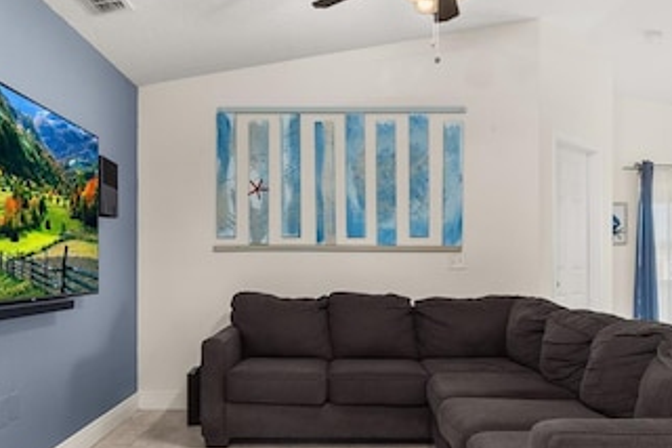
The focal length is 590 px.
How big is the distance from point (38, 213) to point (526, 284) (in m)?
3.57

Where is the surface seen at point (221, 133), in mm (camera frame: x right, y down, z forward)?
(-925, -705, 4754)

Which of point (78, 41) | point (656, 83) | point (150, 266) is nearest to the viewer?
point (78, 41)

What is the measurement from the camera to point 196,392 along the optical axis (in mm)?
3937

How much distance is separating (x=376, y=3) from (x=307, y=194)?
4.92 feet

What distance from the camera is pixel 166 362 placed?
4656 millimetres

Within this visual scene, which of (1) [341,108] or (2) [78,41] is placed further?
(1) [341,108]

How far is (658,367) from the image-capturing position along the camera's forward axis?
205 centimetres

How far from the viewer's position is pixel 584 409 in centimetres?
263

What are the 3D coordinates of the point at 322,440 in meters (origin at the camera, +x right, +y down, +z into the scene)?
(-0.09, 1.43, 3.74)

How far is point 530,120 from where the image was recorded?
485 centimetres

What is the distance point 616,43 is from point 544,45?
2.27 feet

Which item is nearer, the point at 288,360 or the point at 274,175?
the point at 288,360

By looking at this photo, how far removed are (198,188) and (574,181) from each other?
323cm

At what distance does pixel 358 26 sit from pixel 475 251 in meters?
1.94

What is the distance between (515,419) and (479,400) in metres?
0.35

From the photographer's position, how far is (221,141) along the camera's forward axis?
4748 mm

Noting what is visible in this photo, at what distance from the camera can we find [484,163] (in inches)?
190

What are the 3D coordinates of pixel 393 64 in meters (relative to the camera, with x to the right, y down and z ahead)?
(0.45, -1.26, 4.89)

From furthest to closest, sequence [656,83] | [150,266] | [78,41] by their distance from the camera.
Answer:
1. [656,83]
2. [150,266]
3. [78,41]

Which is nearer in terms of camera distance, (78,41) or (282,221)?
(78,41)

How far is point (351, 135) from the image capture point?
4.79 metres

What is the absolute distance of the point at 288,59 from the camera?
4819 millimetres
